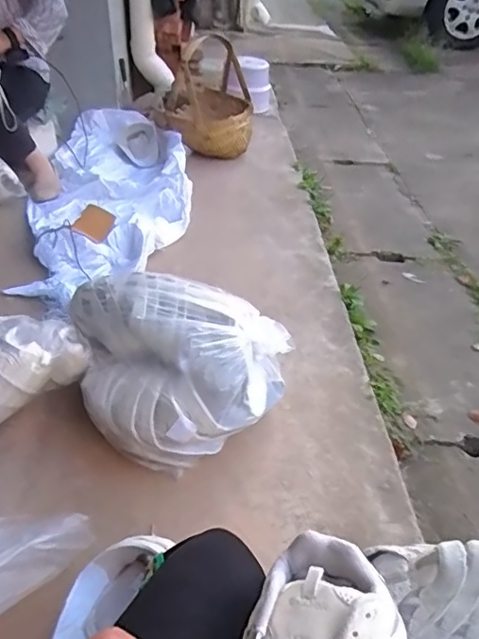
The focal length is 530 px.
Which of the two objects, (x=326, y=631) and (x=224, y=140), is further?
(x=224, y=140)

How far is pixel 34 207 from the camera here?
176.5 cm

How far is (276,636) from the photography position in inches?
13.98

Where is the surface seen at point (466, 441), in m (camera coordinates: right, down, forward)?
(0.463, 0.251, 1.106)

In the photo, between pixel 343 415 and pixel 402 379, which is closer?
pixel 343 415

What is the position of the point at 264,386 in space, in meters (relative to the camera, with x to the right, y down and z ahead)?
(0.044, 0.123, 0.975)

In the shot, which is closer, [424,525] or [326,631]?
[326,631]

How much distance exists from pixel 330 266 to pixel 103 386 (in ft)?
2.71

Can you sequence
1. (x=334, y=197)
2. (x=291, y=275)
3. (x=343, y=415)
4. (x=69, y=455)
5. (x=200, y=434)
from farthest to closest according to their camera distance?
(x=334, y=197), (x=291, y=275), (x=343, y=415), (x=69, y=455), (x=200, y=434)

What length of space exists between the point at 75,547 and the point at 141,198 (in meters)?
1.20

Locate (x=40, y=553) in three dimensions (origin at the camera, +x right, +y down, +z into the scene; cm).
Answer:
(-29.2, 34.3, 75.6)

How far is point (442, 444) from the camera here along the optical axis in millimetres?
1089

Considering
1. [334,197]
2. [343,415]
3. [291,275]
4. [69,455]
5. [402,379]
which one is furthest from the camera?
[334,197]

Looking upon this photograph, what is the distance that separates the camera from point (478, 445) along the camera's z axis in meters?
1.10

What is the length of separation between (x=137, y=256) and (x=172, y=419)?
680 millimetres

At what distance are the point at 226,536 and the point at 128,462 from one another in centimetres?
58.3

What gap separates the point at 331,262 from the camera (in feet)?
5.17

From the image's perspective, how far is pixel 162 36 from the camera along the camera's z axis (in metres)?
2.64

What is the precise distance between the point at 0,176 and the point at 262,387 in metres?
1.26

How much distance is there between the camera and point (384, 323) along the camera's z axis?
1.39 meters

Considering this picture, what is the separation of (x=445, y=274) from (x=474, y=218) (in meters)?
0.46

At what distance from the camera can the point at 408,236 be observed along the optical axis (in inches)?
69.46

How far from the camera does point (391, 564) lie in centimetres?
76.2
